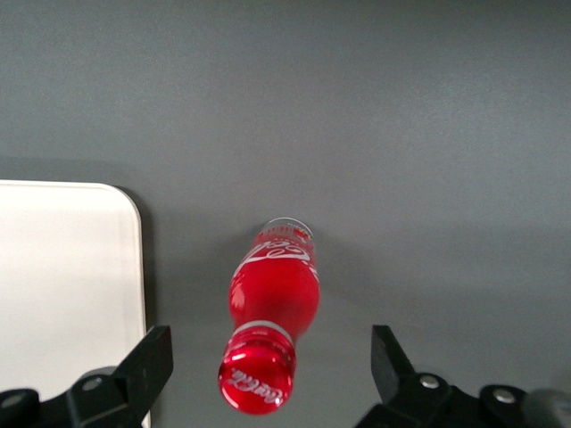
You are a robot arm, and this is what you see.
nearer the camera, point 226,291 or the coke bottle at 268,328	The coke bottle at 268,328.
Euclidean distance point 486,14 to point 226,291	31.1 cm.
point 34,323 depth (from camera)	31.2 cm.
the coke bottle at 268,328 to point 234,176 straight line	17.6 cm.
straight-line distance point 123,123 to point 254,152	11.2 cm.
